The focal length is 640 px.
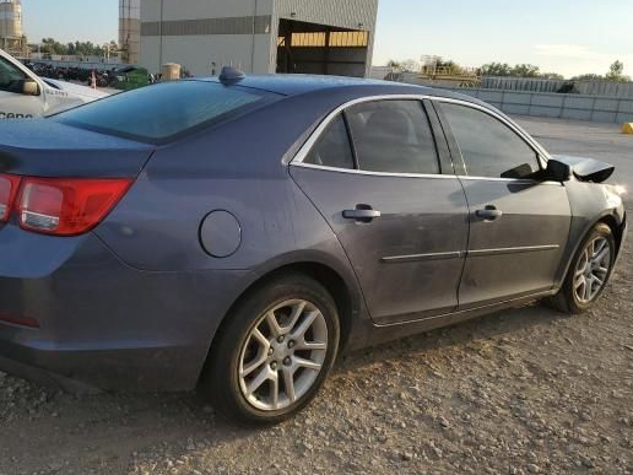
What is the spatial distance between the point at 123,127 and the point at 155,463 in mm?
1515

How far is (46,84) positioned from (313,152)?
281 inches

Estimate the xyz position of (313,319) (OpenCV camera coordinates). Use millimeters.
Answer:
(-15, 385, 3001)

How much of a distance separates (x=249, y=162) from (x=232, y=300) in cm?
59

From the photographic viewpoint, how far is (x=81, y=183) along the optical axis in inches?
92.7

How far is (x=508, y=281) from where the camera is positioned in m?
4.04

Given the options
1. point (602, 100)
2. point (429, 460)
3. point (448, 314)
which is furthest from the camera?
point (602, 100)

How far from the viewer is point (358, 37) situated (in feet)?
172

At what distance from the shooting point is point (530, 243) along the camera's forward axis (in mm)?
4100

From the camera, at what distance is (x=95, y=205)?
235 centimetres

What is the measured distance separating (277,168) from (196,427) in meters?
1.26

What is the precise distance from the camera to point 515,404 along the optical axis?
3.49 meters

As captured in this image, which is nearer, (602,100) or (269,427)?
(269,427)

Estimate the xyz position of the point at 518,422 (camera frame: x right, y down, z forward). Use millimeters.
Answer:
(1026, 943, 3299)

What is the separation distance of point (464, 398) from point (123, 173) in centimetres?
219

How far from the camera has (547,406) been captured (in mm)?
3496

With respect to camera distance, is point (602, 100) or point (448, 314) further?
point (602, 100)

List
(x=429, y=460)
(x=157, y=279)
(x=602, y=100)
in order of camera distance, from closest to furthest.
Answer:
1. (x=157, y=279)
2. (x=429, y=460)
3. (x=602, y=100)

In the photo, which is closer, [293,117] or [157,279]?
[157,279]

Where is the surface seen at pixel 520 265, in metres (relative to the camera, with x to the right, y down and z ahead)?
(1.29, 0.18, 4.09)

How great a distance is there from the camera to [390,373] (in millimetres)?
3709

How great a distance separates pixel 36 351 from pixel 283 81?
1844 mm

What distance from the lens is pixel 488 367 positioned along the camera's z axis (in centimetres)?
392
